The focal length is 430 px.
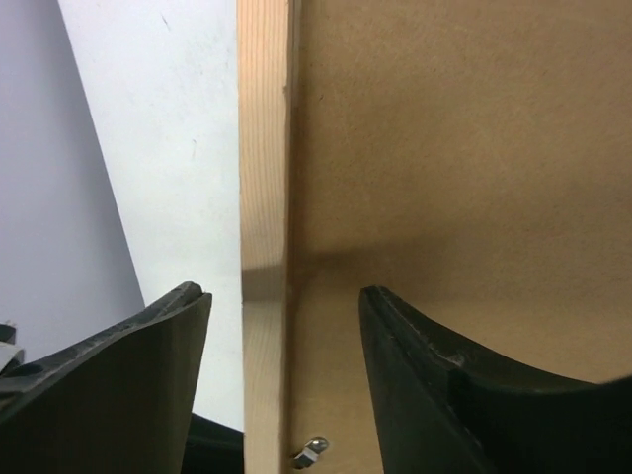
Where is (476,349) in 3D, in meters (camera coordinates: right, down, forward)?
(0.032, 0.023, 0.088)

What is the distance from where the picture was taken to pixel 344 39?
4.76 inches

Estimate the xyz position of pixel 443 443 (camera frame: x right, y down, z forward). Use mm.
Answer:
(22, 35, 74)

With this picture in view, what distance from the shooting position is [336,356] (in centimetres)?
16.2

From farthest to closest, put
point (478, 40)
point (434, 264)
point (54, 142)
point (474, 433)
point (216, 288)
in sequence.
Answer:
point (54, 142) → point (216, 288) → point (434, 264) → point (478, 40) → point (474, 433)

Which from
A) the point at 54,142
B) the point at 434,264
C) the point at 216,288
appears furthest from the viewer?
the point at 54,142

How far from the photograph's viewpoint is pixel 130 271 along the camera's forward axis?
2.089ft

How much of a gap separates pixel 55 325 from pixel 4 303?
0.235 feet

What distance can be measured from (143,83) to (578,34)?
0.434 meters

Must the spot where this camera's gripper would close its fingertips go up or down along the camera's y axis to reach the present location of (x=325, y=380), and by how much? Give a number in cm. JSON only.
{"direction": "down", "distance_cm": 3.7}

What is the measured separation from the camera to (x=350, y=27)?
0.120m

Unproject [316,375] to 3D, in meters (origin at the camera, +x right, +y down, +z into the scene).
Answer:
(0.000, 0.053, 0.165)

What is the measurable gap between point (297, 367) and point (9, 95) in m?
0.552

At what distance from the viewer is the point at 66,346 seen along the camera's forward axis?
0.566 metres

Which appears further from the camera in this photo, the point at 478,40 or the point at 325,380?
the point at 325,380

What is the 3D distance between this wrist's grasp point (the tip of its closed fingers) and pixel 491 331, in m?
0.078

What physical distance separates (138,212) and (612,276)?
511mm

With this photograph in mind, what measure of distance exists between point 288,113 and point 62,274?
557mm

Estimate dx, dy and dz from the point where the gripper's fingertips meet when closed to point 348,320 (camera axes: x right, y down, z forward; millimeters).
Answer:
(24, 12, 6)

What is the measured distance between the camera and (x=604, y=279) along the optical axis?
153mm

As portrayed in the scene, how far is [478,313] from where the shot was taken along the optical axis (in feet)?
0.511

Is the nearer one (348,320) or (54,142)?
(348,320)

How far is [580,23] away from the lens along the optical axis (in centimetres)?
12.4

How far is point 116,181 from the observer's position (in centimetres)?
54.8

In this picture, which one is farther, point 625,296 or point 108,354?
point 625,296

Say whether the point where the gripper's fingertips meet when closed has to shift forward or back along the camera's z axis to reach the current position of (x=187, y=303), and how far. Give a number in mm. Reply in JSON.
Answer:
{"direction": "back", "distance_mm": 27}

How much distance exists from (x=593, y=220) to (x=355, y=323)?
86mm
